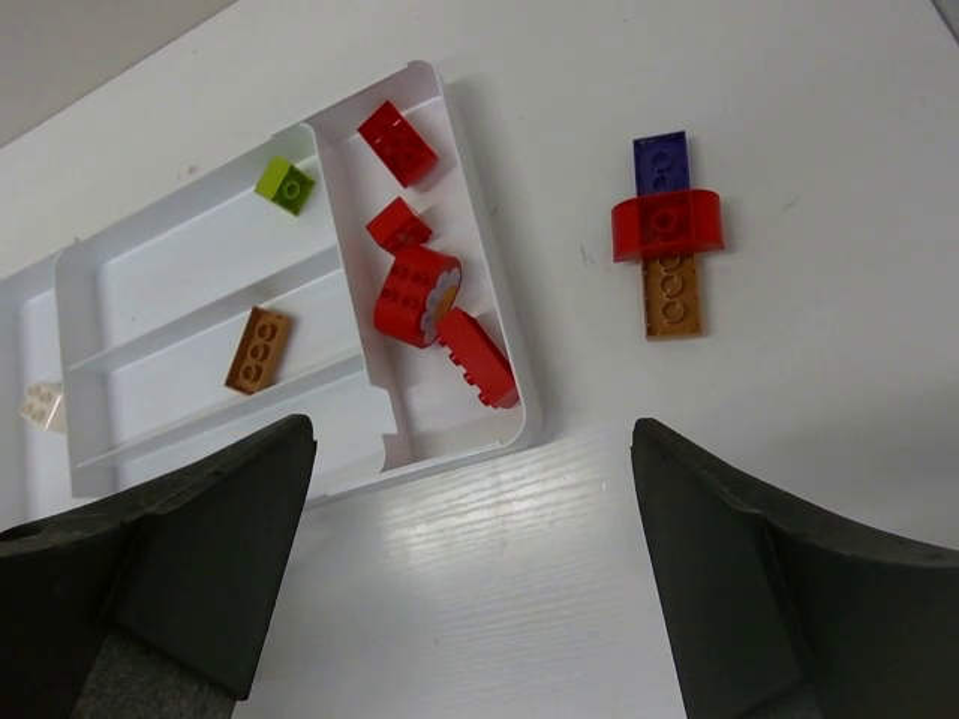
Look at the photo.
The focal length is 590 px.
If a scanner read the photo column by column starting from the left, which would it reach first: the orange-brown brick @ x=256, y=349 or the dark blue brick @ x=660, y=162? the orange-brown brick
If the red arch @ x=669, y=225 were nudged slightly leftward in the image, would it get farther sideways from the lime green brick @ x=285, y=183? no
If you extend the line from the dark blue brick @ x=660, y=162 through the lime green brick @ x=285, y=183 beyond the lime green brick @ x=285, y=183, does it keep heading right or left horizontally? left
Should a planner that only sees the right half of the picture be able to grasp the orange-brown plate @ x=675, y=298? yes
